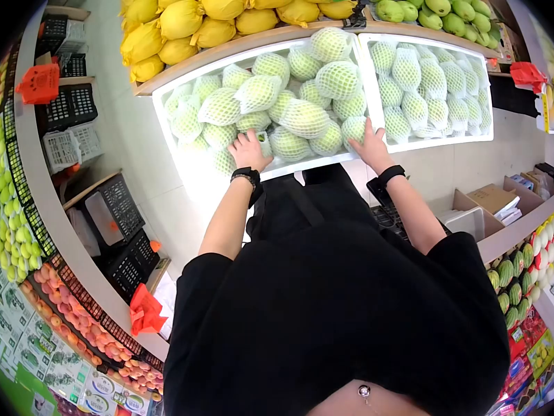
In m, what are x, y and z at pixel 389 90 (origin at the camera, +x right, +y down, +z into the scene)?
(0.295, -0.320, 0.449)

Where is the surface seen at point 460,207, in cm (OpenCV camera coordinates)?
(152.3, -4.3, 128.6)

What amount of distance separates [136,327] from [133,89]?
46.47 inches

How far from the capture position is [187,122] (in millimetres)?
441

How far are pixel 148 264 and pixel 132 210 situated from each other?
42.5cm

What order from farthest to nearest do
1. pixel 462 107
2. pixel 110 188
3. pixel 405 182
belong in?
pixel 110 188 → pixel 462 107 → pixel 405 182

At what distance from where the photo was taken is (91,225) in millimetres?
1140

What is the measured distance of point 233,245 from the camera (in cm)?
31.7

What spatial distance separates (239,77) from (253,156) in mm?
207

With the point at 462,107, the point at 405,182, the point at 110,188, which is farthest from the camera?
the point at 110,188

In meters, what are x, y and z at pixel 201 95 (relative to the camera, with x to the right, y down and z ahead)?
(-0.187, -0.284, 0.454)

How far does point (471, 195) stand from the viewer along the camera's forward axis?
1.23 meters

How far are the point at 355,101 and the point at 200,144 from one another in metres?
0.42

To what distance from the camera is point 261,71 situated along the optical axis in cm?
43.3

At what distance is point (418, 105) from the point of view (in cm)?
42.1

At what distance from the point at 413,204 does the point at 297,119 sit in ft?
0.97

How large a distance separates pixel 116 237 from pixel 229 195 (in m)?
1.49

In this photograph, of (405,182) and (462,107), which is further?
(462,107)

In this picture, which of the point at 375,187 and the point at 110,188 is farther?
the point at 110,188

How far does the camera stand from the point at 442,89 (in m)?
0.38

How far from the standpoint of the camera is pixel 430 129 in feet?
1.61

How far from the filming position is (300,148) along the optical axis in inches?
20.61
